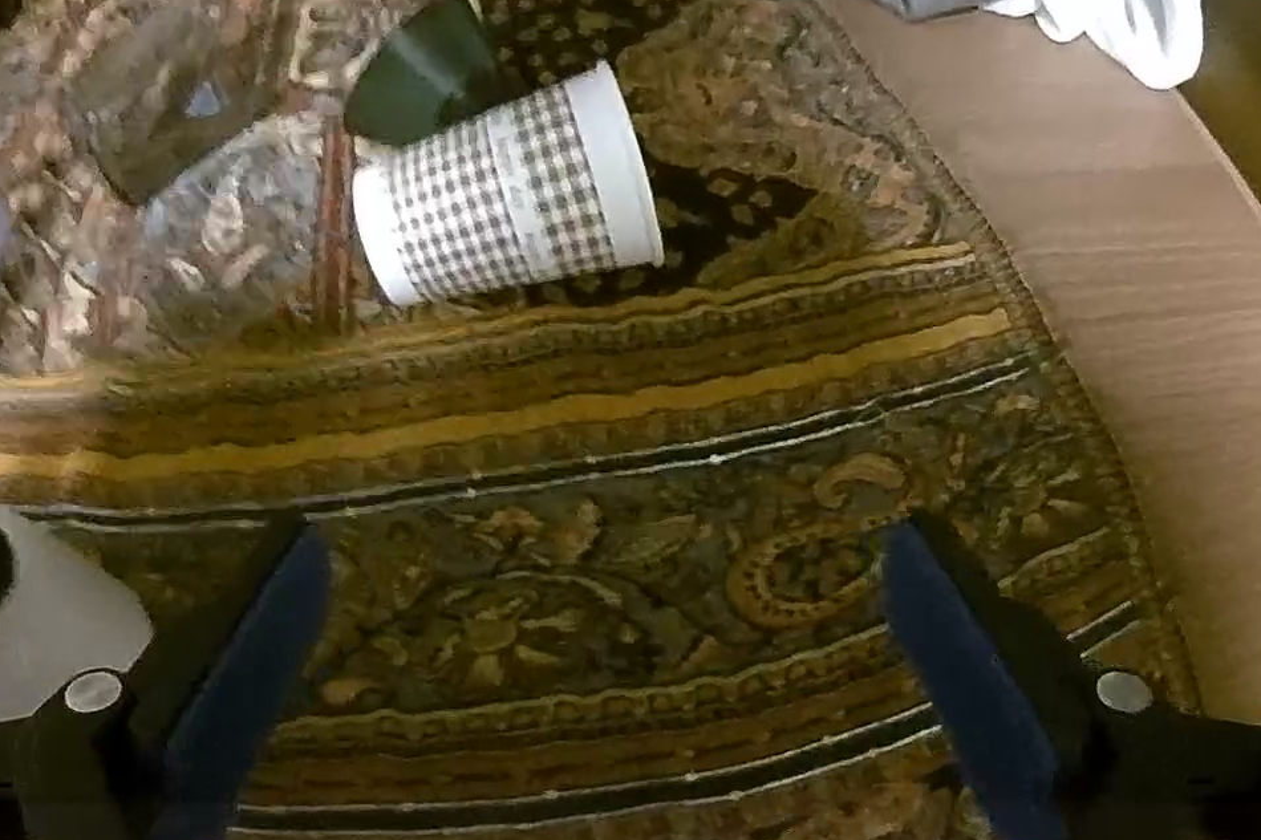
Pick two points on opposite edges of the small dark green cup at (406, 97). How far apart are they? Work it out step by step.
True size ≈ 6.9 cm
Edge pixels: (355, 134), (491, 38)
Size in the image = sqrt((491 - 355)^2 + (134 - 38)^2) = 166 px
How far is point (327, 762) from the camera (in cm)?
19.6
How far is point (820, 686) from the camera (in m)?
0.21
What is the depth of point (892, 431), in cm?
25.5
